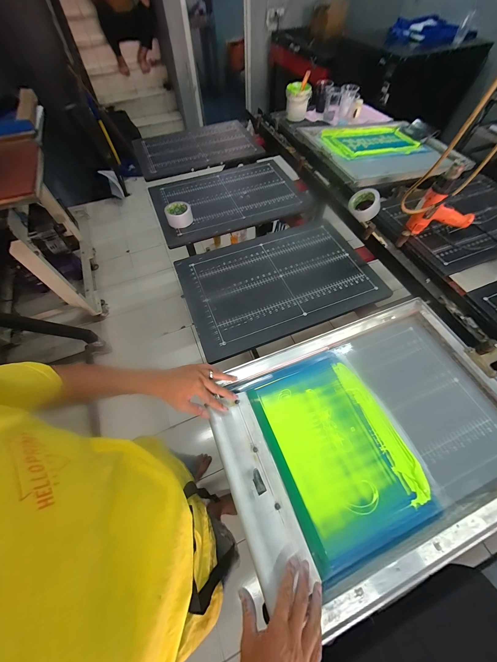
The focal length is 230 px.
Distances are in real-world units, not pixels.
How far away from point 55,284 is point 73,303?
154 millimetres

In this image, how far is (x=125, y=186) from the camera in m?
2.239

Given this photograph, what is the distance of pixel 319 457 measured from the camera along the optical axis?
495 mm

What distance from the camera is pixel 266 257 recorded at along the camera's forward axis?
2.572ft

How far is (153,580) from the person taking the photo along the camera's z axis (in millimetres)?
240

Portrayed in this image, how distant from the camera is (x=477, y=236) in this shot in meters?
0.802

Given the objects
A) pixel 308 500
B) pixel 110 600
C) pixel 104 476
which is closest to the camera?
pixel 110 600

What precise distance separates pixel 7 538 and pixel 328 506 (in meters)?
0.477

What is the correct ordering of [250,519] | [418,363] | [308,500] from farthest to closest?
[418,363], [308,500], [250,519]

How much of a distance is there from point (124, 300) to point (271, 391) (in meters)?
1.519

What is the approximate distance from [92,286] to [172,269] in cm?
56.7

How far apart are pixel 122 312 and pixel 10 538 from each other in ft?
5.453

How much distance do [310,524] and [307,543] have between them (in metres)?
0.029

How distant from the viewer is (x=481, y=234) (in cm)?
80.4

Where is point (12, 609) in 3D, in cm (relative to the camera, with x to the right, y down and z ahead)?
(-15.2, 17.9, 14.9)

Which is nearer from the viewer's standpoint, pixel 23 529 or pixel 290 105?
pixel 23 529

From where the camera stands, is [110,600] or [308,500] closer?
[110,600]

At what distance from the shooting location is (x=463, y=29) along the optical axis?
1397 mm

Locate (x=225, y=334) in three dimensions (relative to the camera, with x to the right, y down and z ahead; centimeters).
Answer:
(-6.3, 0.9, 64.4)

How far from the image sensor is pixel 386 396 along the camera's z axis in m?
0.558

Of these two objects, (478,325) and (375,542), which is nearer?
(375,542)

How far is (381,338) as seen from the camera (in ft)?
2.099

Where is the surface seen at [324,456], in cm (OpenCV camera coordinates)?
(16.2, 26.9, 49.5)
